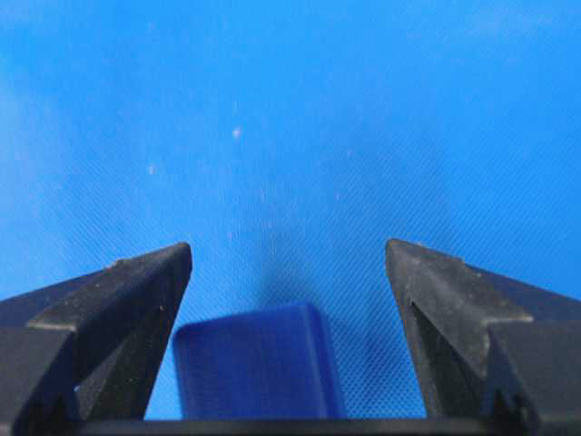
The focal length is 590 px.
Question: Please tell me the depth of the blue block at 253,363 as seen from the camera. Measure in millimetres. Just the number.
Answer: 147

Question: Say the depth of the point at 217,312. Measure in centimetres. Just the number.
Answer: 19.9

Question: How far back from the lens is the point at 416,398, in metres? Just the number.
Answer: 0.184

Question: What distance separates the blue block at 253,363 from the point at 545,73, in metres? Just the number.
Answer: 0.140

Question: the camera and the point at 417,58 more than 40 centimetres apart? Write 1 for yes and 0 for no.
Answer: 0

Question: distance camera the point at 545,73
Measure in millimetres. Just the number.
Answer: 200

